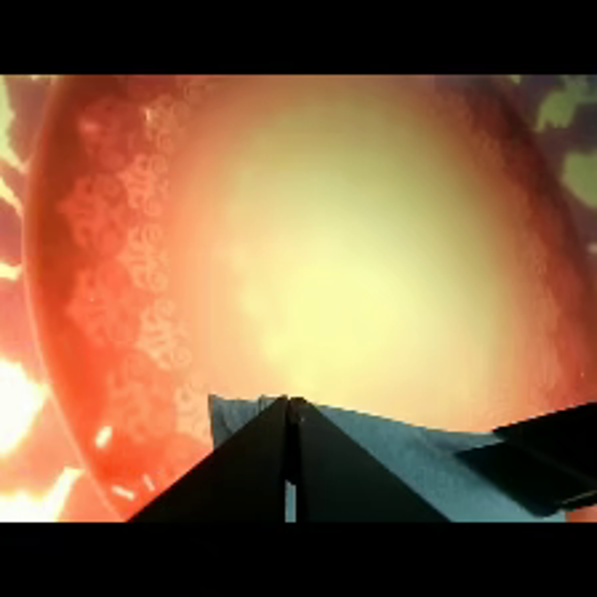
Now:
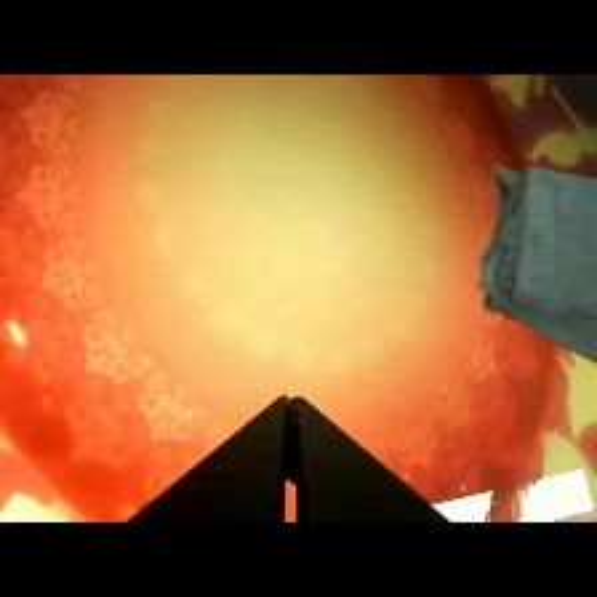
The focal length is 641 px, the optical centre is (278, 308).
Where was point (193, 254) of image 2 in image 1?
[268, 304]
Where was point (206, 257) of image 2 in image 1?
[280, 308]
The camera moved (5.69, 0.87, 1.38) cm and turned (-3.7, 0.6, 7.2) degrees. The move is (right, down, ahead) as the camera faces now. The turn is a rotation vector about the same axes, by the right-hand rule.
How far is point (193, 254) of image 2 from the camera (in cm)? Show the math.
Same point in image 1: (268, 304)
Lens distortion: small
Corrected for the turn = (268, 304) rotated by (3.7, -0.6, -7.2) degrees = (258, 264)
Shift in x = 258 - 193 = 65 px
Pixels from centre = 258 - 278 = -20 px
Depth = (focal length * move right - pixels from centre * move ahead) / shift = (641 * 5.69 - (-20) * 1.38) / 65 = (3647.29 - (-27.6)) / 65 = 3674.89 / 65 = 56.5 cm
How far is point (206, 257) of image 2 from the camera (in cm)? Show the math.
Same point in image 1: (280, 308)
Lens distortion: small
Corrected for the turn = (280, 308) rotated by (3.7, -0.6, -7.2) degrees = (271, 267)
Shift in x = 271 - 206 = 65 px
Pixels from centre = 271 - 278 = -7 px
Depth = (focal length * move right - pixels from centre * move ahead) / shift = (641 * 5.69 - (-7) * 1.38) / 65 = (3647.29 - (-9.66)) / 65 = 3656.95 / 65 = 56.3 cm
